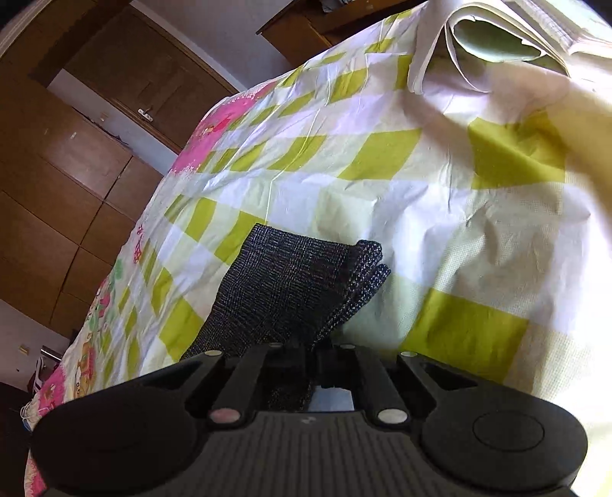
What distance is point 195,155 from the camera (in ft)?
2.27

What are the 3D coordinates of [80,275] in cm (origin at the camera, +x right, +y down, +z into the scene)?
(-181.0, 7.8, 174.8)

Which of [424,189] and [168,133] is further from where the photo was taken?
[168,133]

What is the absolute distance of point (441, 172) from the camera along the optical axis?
0.14 m

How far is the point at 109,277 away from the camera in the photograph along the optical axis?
2.970 ft

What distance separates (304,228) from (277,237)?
0.02 meters

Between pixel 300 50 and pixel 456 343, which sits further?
pixel 300 50

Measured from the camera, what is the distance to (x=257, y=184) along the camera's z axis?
0.955 feet

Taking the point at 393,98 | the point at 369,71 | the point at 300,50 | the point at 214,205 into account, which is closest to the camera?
the point at 393,98

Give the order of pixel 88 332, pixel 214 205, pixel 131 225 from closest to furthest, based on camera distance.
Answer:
pixel 214 205, pixel 88 332, pixel 131 225

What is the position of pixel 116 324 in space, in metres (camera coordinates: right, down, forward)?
(-0.388, 0.120, 0.478)

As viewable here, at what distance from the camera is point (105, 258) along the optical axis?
1.85 m

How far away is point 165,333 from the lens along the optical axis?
10.95 inches

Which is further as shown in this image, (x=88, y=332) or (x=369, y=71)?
(x=88, y=332)

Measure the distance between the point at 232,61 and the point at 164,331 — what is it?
9.317 ft

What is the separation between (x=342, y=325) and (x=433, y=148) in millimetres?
122

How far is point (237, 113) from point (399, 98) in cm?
56.6

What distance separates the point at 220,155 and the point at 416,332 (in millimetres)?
485

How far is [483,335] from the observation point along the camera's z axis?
0.295 feet

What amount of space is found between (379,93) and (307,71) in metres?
0.24

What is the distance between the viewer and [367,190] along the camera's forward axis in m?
0.18

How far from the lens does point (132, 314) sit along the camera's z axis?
419mm

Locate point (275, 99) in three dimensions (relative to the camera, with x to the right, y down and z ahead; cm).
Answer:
(-6.0, -31.0, 46.9)
